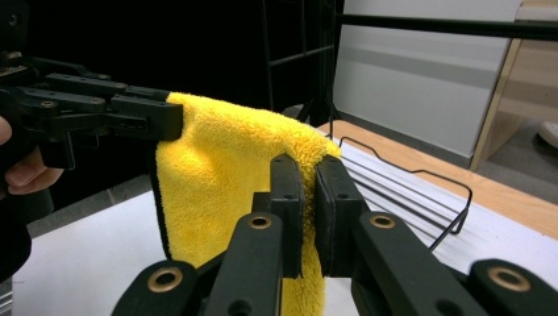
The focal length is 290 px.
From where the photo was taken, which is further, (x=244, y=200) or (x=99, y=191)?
(x=99, y=191)

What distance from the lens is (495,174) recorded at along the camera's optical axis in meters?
1.35

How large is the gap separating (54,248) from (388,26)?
1.21 metres

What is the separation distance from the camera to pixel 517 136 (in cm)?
160.3

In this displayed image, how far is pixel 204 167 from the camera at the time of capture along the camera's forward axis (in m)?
0.17

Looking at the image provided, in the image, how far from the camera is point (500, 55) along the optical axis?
3.635 ft

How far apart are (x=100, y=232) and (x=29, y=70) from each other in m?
0.27

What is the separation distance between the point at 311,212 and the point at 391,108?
163.6 centimetres

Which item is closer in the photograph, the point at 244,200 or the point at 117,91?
the point at 244,200

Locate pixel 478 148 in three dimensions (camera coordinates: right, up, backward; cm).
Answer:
(92.7, 4.5, -131.7)

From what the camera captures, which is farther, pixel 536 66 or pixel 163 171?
pixel 536 66

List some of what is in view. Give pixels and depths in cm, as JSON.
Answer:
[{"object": "towel", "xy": [217, 171], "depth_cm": 16.9}, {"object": "rack", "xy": [408, 191], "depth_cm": 40.2}]

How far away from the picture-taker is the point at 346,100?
5.959 ft

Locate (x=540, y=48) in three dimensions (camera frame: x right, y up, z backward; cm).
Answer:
(95.3, 40.0, -103.6)

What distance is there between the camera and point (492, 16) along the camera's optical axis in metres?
1.07

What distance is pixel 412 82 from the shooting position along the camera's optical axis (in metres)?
1.43

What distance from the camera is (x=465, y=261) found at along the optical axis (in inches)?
11.92

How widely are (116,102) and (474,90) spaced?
143.8cm
